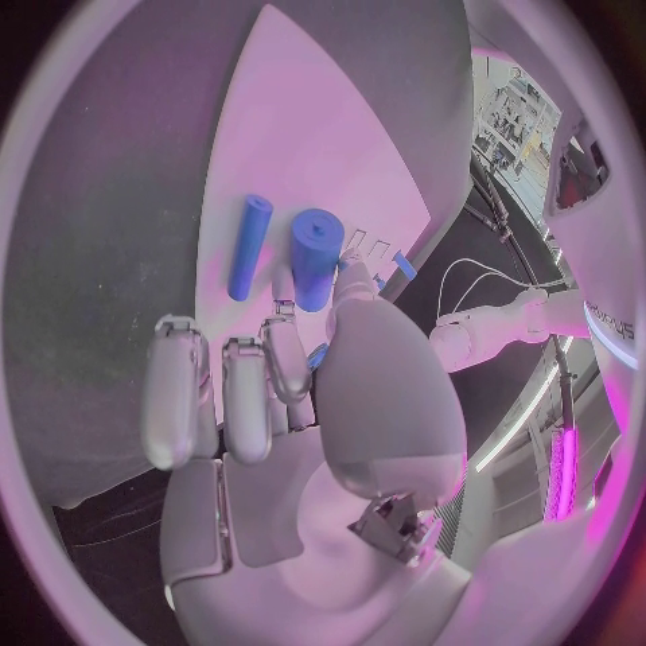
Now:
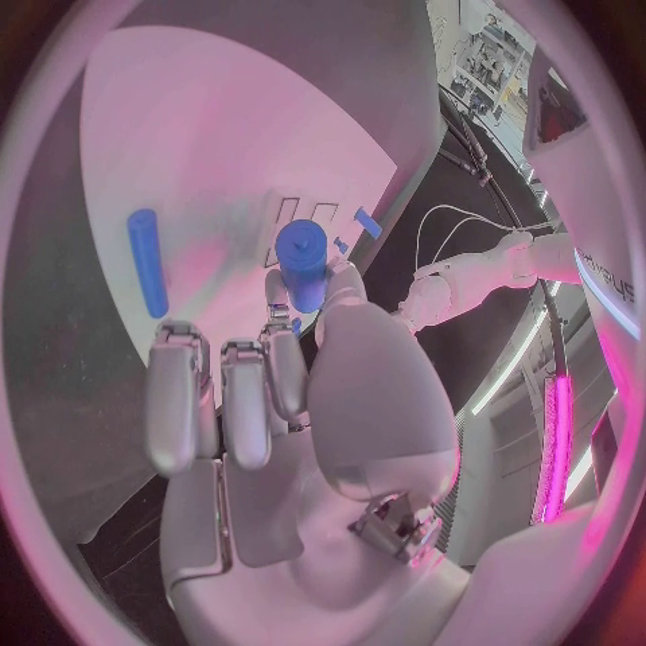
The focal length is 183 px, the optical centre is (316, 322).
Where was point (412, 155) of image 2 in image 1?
[444, 208]
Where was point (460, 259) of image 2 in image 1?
[480, 310]
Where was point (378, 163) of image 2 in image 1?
[419, 212]
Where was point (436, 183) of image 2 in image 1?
[460, 237]
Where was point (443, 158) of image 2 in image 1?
[467, 213]
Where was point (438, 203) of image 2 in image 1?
[461, 257]
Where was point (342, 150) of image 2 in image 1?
[397, 195]
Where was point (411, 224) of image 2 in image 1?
[433, 273]
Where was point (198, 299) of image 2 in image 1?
[261, 295]
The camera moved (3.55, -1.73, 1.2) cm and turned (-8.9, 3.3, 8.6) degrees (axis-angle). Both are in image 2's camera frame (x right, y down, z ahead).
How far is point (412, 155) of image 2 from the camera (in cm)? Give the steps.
Match in image 1: (444, 208)
Lens distortion: too large to triangulate
Estimated depth: about 29.5 cm
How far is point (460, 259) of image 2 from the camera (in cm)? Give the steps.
Match in image 1: (480, 310)
Lens distortion: too large to triangulate
Estimated depth: about 33.1 cm
